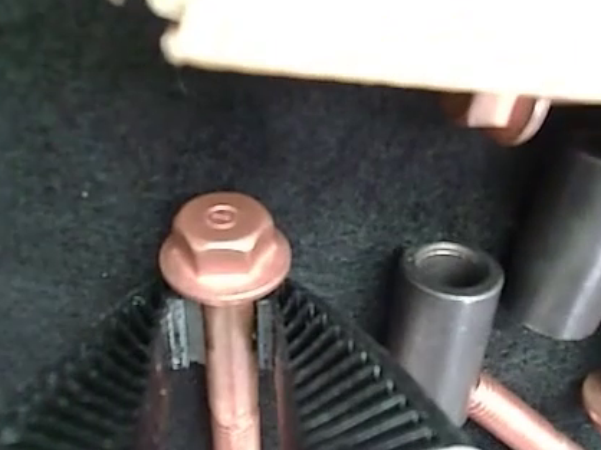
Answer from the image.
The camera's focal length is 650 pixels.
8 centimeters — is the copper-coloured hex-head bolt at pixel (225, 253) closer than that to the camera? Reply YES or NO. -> NO.
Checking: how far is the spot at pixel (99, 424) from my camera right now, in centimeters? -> 9.2 centimeters.
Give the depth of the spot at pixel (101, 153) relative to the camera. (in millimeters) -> 126 millimeters.
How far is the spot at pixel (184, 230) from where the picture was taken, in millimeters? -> 115 millimeters.
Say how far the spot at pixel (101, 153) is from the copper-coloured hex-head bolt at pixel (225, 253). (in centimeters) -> 3.4 centimeters.
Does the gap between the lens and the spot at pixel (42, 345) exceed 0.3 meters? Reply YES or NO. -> NO.
